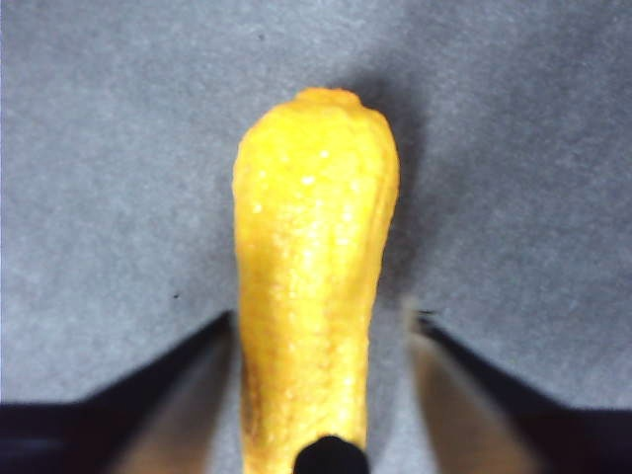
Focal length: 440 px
1. Tell me the distance from the viewpoint to the corn at (311,267). Use cm.
That's 10.0 centimetres.
2. Guess how far point (336,258) is from the lens. Use cm.
10.0 centimetres, roughly.
3. Please tell me the depth of point (128,285) as seen from the camera. Use cm.
The camera is 13.7 centimetres from point (128,285).
4. Which object lies further away from the lens, point (427,52) or point (265,256)?
I think point (427,52).
5. Depth of point (380,36) from the viewer? Use cm.
That's 12.7 centimetres.
6. is the camera less than 32 centimetres away from point (166,53)
Yes.
